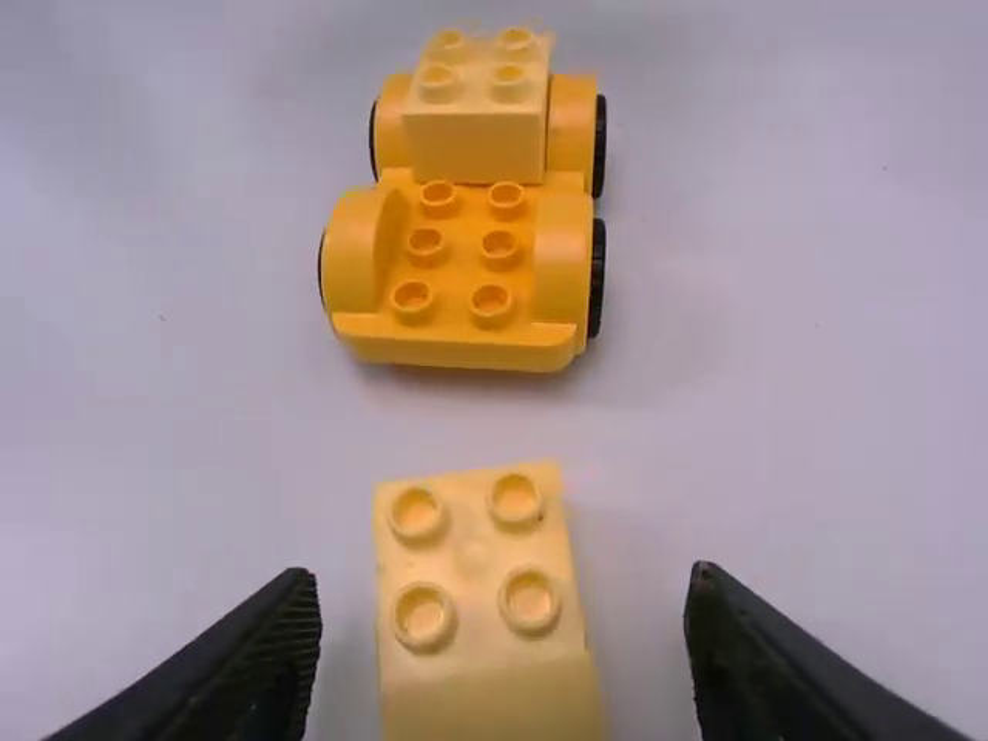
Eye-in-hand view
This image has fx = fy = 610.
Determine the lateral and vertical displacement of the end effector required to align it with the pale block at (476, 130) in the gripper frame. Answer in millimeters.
Left by 6 millimeters, up by 63 millimeters.
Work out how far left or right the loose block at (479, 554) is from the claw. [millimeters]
Left by 3 millimeters.
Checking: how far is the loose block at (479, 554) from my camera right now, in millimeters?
Roughly 97 millimeters.
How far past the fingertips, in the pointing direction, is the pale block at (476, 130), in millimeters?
Roughly 77 millimeters.
